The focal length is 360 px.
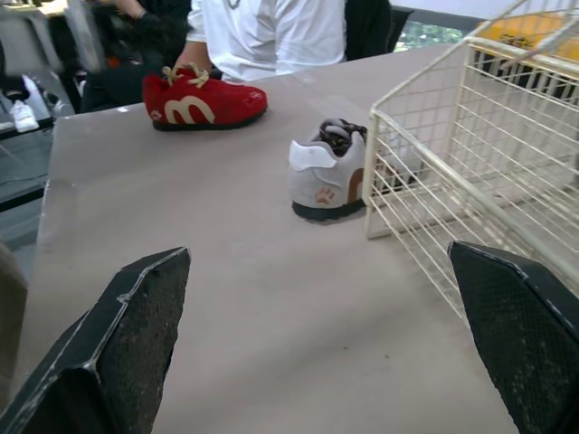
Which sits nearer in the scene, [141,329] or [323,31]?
[141,329]

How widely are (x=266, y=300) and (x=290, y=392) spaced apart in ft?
0.213

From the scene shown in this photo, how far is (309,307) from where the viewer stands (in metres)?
0.227

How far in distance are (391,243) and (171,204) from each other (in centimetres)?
20.5

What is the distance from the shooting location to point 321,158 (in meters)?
0.281

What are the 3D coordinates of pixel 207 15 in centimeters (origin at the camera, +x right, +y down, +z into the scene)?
(-19.8, -49.2, 84.5)

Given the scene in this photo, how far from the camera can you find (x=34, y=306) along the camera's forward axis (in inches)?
9.87

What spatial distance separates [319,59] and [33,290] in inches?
28.61

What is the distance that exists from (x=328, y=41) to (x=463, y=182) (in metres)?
0.724

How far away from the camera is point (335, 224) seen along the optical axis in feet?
0.957

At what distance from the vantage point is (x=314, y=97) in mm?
527

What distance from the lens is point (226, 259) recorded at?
10.61 inches

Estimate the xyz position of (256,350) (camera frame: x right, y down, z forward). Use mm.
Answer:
(-19, 77, 205)

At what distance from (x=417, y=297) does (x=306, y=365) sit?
0.085 metres

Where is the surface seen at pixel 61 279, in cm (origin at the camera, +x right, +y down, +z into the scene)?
(-17.7, 4.7, 27.1)

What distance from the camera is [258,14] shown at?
799mm

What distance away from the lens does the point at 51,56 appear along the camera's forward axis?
338 millimetres

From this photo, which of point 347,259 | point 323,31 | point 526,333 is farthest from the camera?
point 323,31

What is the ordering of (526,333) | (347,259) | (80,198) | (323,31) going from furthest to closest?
(323,31), (80,198), (347,259), (526,333)

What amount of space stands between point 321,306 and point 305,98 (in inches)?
15.02

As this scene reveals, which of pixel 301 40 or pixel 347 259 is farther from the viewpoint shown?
pixel 301 40

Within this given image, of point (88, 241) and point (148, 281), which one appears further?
point (88, 241)

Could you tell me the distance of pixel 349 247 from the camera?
26.9 cm
